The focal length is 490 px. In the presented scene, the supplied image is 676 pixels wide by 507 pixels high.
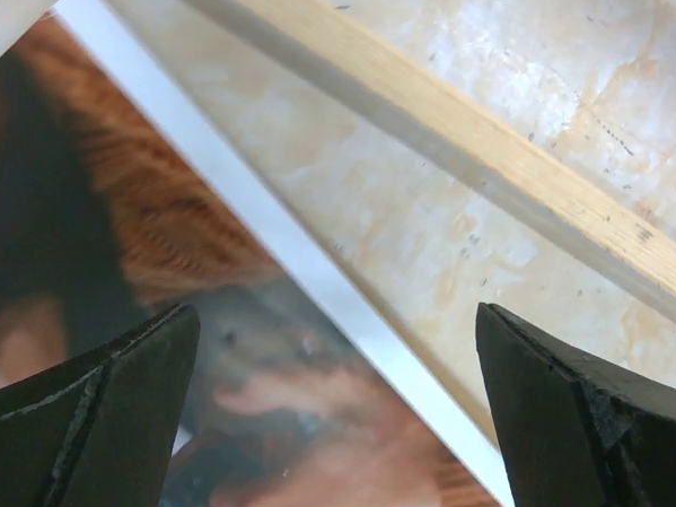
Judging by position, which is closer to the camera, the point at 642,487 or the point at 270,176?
the point at 642,487

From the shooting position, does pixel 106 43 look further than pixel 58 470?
Yes

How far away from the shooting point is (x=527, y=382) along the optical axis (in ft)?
0.352

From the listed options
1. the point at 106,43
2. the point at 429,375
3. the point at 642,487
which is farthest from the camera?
the point at 429,375

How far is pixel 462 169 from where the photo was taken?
0.646 ft

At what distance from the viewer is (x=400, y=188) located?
0.647 ft

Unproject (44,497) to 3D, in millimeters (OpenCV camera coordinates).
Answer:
(-44, 36, 72)

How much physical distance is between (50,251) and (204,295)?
64mm

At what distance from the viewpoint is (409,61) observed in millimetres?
185

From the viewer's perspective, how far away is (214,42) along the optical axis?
0.594 ft

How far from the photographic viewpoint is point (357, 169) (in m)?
0.195

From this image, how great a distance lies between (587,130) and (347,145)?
3.83 inches

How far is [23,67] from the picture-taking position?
17.9 centimetres

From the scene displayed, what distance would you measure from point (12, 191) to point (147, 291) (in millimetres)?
64

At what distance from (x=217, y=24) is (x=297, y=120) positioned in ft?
0.149

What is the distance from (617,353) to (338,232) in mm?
139

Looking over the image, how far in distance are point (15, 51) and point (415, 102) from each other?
0.497 feet

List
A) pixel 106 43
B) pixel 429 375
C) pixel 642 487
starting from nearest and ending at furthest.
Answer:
pixel 642 487 < pixel 106 43 < pixel 429 375

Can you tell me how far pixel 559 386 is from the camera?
0.303 feet

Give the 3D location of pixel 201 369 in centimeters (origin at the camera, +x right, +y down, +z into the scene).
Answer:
(-5.9, 5.0, 21.1)

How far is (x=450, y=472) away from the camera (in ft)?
0.742

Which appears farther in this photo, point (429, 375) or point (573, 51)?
point (429, 375)

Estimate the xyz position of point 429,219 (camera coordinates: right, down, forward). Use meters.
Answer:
(0.038, -0.014, 0.201)
